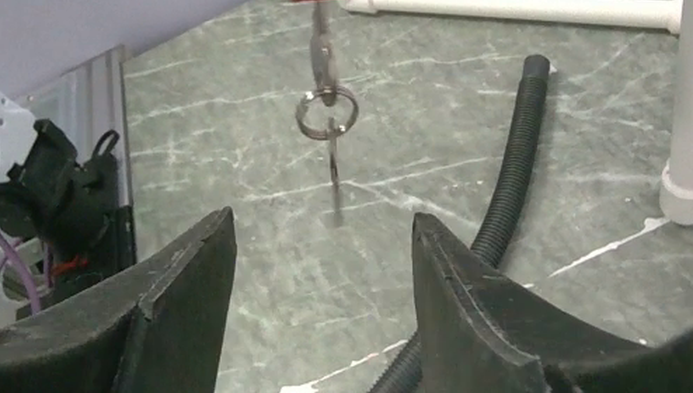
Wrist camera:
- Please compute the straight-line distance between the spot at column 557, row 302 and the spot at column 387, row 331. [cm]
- about 12.7 centimetres
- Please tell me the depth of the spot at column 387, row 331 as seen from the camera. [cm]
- about 47.7 centimetres
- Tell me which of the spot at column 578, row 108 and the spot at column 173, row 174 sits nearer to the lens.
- the spot at column 578, row 108
